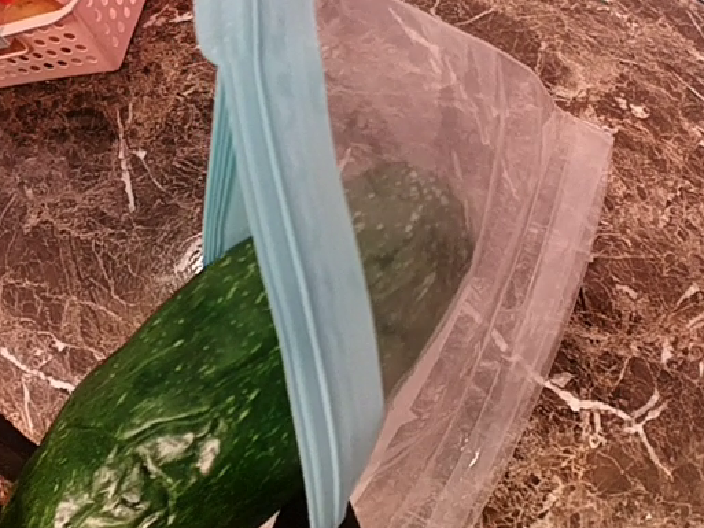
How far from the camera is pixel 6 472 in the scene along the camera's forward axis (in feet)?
0.273

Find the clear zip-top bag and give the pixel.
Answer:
(479,229)

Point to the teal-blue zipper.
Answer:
(294, 269)

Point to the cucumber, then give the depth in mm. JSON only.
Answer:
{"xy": [163, 434], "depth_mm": 67}

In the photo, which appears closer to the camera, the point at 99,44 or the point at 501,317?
the point at 501,317

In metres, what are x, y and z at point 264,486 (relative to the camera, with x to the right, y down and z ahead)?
(-0.015, 0.039, 0.075)

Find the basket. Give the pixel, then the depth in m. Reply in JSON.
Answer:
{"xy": [81, 21], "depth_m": 0.245}

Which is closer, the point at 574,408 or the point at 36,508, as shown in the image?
the point at 36,508

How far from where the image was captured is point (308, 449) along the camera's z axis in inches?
3.08

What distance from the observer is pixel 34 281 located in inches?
10.70

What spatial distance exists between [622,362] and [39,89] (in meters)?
0.471

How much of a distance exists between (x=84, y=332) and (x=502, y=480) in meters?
0.264

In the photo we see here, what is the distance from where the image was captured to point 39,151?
0.976 ft

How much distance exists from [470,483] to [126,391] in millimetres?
214

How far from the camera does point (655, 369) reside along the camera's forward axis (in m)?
0.239

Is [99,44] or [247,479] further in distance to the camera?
[99,44]

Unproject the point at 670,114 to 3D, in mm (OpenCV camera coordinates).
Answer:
(234, -106, 278)

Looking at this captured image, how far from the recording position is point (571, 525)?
0.724ft

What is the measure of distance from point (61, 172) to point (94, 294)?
101mm

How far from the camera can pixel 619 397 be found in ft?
0.777

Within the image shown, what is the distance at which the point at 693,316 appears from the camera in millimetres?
244
